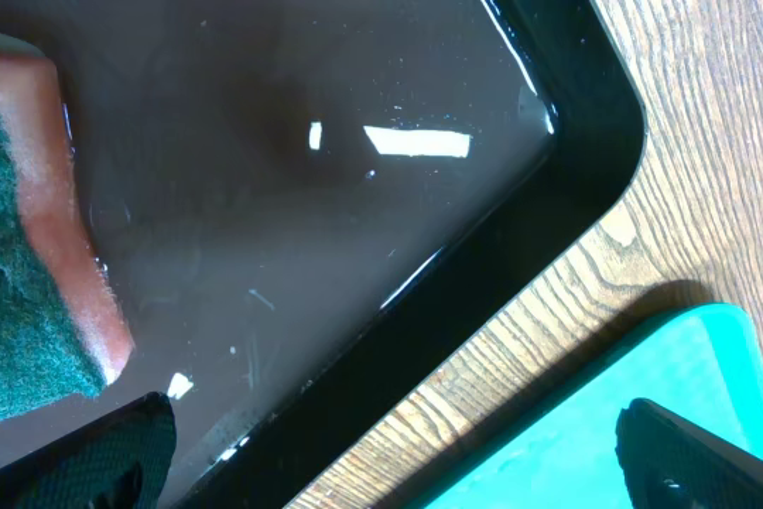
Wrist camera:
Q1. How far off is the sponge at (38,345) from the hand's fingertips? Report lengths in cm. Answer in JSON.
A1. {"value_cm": 10.1}

